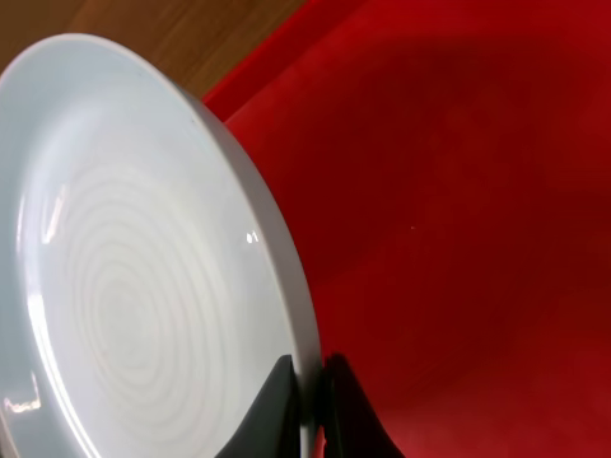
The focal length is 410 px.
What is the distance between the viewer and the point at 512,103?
0.618 ft

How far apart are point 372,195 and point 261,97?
94 mm

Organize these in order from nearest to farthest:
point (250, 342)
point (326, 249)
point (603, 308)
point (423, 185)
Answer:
point (250, 342) < point (603, 308) < point (423, 185) < point (326, 249)

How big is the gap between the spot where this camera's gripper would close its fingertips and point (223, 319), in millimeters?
30

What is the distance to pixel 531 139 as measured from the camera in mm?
184

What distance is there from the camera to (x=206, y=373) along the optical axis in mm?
118

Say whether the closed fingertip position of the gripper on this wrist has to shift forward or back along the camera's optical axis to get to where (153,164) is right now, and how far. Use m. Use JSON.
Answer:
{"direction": "forward", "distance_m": 0.022}

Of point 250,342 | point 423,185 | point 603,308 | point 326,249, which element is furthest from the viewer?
point 326,249

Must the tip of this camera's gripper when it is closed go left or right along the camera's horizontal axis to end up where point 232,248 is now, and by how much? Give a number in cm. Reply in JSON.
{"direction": "left", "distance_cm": 2.0}

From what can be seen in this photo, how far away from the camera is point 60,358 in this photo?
166 mm

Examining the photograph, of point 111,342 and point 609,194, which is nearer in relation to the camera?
point 111,342

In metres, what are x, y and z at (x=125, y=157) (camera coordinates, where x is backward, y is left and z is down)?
(-0.123, 0.053, -0.021)

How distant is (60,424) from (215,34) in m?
0.23

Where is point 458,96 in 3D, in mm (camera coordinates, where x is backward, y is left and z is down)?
(-199, -75, -65)

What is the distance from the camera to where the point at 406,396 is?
20.3 cm

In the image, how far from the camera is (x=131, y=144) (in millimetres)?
119

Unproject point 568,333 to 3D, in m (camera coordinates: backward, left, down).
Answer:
(-0.174, -0.113, 0.045)

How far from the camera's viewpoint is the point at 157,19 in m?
0.30

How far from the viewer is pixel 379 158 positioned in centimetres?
21.5

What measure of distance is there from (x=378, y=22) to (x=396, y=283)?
0.14 metres

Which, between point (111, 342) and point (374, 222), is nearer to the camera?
point (111, 342)

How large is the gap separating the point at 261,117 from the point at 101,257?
0.14 m

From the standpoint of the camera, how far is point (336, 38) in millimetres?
230

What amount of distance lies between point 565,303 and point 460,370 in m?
0.06

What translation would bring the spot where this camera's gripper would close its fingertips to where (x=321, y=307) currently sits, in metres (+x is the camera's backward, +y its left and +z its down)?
(-0.130, -0.007, 0.009)

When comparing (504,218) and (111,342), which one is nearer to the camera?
(111,342)

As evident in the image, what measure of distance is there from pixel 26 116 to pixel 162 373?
0.299 ft
